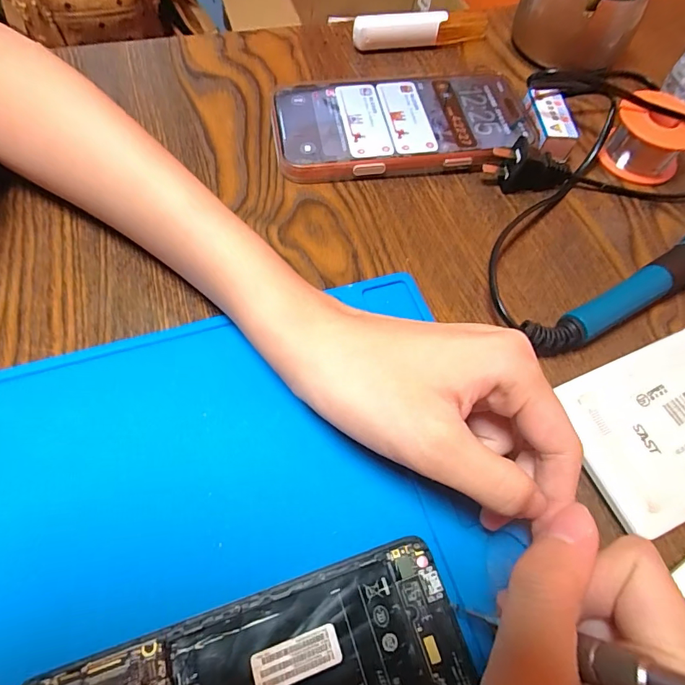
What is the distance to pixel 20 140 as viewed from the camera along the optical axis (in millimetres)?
213

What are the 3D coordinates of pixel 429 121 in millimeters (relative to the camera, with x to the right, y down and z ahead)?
(56, -141, 284)

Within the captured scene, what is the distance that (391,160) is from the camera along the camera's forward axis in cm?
27.1

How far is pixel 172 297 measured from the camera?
0.227 meters

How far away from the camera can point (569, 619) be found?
0.362ft

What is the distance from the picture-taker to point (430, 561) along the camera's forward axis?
16.8 cm

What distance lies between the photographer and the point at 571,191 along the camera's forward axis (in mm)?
280

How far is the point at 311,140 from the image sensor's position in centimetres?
27.4

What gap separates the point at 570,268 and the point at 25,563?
29.6cm

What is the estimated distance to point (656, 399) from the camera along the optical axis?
199 millimetres

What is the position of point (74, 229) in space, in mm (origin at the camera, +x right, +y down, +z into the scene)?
(-146, -61, 244)

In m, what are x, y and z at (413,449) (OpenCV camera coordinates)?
(0.023, 0.035, 0.142)

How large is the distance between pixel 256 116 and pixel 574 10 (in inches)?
9.07

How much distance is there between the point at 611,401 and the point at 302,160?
211 mm

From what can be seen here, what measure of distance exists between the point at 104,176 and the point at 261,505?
160 mm

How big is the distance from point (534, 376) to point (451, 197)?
158mm

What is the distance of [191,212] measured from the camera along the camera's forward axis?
7.31 inches

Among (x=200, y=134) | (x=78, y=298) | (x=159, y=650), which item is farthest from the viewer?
(x=200, y=134)

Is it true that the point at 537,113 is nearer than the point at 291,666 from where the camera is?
No

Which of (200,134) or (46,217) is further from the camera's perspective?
(200,134)

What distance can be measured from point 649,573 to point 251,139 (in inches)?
11.68

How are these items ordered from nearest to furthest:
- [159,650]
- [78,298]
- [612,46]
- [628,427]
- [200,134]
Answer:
[159,650] → [628,427] → [78,298] → [200,134] → [612,46]

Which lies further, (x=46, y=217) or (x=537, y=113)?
(x=537, y=113)
